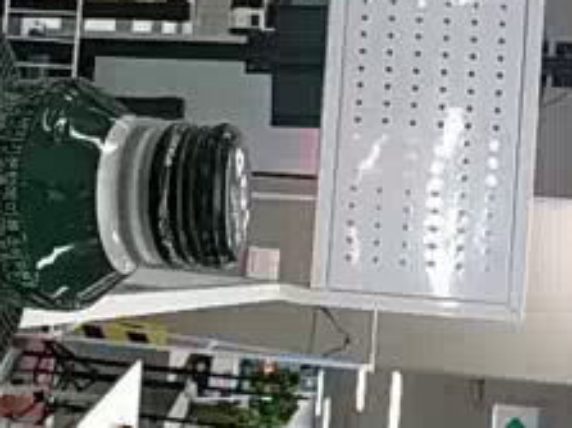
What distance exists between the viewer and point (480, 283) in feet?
1.73

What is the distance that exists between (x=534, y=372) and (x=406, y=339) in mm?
468

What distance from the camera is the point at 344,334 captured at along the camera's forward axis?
2114mm

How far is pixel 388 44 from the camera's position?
1.717 ft

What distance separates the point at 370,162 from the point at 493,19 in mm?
173

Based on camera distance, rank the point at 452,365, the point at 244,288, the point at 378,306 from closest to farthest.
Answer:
the point at 244,288, the point at 378,306, the point at 452,365

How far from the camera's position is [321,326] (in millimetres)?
2174

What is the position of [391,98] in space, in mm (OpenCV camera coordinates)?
(95, -107, 524)

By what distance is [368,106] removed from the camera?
0.52m

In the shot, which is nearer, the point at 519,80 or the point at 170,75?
the point at 519,80

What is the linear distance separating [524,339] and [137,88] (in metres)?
1.77

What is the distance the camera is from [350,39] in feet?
1.71

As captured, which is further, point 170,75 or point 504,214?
point 170,75

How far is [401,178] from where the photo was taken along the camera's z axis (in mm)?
525

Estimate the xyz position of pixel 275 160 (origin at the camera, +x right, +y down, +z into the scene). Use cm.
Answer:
(-4.8, -21.6, 222.2)

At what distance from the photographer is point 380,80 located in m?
0.52

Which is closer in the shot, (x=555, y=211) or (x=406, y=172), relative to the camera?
(x=406, y=172)

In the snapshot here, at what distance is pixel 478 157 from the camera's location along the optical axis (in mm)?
527

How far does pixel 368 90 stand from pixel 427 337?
1.80 m

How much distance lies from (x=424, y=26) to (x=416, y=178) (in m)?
0.14

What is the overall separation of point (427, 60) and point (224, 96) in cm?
177.2

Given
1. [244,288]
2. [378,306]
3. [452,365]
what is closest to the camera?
[244,288]

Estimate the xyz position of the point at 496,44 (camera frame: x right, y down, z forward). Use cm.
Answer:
(18.9, -15.5, 52.7)
